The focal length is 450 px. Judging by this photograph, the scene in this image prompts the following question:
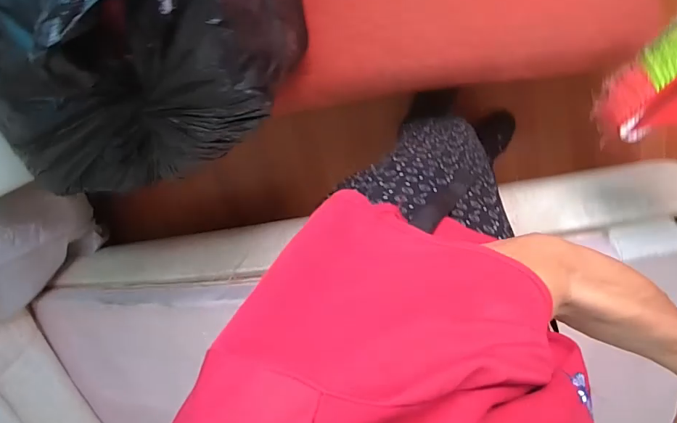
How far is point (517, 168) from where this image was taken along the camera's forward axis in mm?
1191

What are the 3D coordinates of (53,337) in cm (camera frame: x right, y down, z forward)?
(-99.0, 43.7, 127.3)

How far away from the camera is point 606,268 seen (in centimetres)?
29.6

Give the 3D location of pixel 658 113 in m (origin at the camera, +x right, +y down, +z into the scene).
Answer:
(0.466, -0.141, 0.528)

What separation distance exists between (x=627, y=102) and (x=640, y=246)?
0.29m

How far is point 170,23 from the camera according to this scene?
542 millimetres

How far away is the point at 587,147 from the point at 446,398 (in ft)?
3.72

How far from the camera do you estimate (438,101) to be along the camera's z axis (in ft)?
3.78

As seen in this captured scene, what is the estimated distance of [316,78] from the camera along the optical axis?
801 millimetres

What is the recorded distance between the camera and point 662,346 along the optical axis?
0.28 metres

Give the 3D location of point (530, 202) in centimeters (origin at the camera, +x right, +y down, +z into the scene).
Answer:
(41.0, -1.7, 90.7)

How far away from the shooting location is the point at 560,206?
0.85 meters

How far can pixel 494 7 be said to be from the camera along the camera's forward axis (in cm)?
63.4

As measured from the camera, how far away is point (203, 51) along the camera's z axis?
56.3 cm
